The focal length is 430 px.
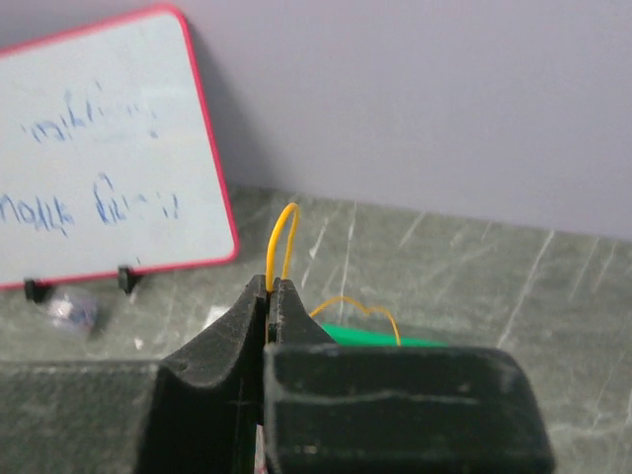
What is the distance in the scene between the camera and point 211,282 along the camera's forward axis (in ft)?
1.86

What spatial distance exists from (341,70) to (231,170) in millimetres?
258

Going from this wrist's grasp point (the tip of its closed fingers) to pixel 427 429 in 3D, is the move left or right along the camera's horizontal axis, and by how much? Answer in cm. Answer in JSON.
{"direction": "right", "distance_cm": 2.3}

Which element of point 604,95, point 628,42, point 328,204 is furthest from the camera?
point 328,204

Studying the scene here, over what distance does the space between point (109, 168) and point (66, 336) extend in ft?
0.78

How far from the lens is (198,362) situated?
0.08m

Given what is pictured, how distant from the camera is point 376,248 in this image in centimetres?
55.4

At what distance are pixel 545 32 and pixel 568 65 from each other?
0.124 feet

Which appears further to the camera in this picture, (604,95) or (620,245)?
(620,245)

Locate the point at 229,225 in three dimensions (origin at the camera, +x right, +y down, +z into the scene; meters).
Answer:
(-0.107, -0.014, 0.520)

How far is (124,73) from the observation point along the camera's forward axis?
47.4cm

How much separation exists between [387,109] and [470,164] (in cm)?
11.5

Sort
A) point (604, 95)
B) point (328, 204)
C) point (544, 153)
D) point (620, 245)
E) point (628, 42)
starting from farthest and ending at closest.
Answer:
1. point (328, 204)
2. point (620, 245)
3. point (544, 153)
4. point (604, 95)
5. point (628, 42)

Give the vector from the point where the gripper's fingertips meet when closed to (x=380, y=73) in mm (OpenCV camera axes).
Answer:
(79, -182, 285)

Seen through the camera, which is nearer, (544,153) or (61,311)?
(544,153)

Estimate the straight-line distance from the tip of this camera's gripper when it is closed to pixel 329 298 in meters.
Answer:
0.38

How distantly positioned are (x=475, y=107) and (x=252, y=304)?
0.39 meters

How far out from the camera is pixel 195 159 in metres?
0.50

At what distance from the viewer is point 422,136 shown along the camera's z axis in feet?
1.58

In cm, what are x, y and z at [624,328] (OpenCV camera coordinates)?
(31.3, 9.3, 45.1)

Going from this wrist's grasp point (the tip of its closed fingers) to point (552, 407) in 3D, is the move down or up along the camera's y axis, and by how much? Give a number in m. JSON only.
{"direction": "down", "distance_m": 0.145}

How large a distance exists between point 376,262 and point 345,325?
3.63 inches

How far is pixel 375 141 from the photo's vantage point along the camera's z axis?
50.9 centimetres

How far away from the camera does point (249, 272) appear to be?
1.858 ft

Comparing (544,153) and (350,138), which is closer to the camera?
(544,153)

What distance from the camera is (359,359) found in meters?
0.04

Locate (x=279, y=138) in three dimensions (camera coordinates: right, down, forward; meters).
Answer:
(-0.048, -0.128, 0.555)
